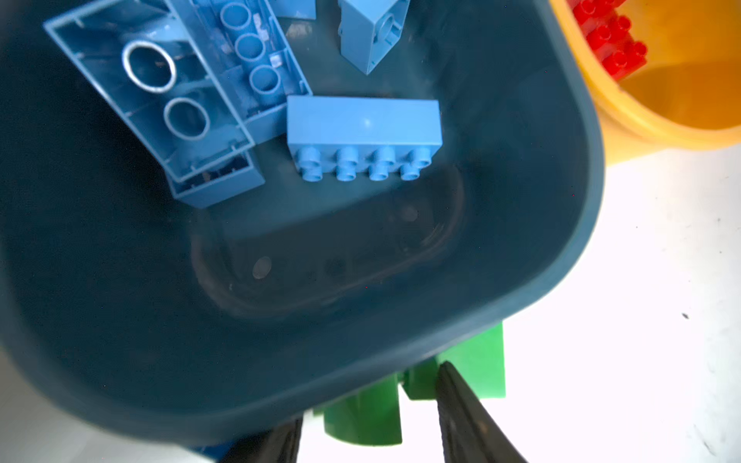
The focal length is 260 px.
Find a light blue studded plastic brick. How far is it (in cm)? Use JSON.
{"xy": [379, 137], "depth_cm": 10.5}
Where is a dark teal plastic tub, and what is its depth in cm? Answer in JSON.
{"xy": [253, 291], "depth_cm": 11.9}
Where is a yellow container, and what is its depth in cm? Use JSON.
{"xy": [639, 121], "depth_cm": 8.5}
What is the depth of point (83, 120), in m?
0.084
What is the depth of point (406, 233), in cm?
13.3
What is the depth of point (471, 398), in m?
0.075
